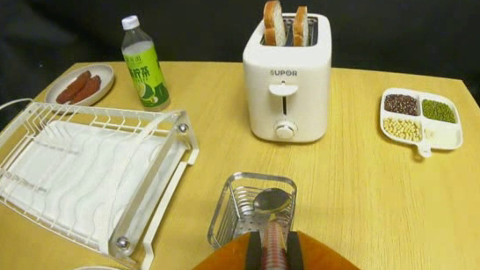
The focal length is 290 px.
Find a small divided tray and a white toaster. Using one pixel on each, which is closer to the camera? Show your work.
Small divided tray: at (425, 132), depth ≈ 43.1 cm
White toaster: at (284, 70), depth ≈ 35.5 cm
Compare the depths: 35.5 < 43.1
Closer: white toaster
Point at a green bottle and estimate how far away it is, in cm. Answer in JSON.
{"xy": [140, 53], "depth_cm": 43.6}
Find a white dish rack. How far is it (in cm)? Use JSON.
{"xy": [81, 164], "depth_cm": 39.9}
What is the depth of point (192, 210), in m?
0.352
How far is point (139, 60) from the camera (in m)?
0.442
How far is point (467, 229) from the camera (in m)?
0.296
